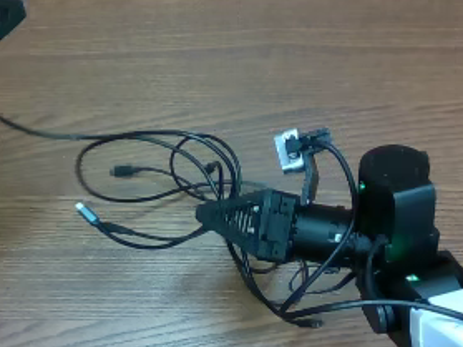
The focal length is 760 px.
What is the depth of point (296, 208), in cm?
70.6
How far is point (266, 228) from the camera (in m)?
0.727
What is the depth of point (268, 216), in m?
0.726
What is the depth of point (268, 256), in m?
0.703
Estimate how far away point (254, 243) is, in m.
0.733
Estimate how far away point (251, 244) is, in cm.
73.6
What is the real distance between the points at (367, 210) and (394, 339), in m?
0.114
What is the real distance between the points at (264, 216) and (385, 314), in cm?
15.0
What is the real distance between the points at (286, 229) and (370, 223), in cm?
7.4
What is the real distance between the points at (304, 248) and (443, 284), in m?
0.134
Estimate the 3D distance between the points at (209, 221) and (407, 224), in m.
0.202
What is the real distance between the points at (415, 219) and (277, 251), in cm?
12.5
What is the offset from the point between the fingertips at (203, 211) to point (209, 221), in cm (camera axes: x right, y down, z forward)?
0.6, 1.0, -0.8
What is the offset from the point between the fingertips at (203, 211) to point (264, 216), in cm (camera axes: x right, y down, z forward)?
5.5, 0.5, -4.7
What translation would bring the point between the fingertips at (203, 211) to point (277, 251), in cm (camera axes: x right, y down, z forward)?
6.2, 3.7, -7.9
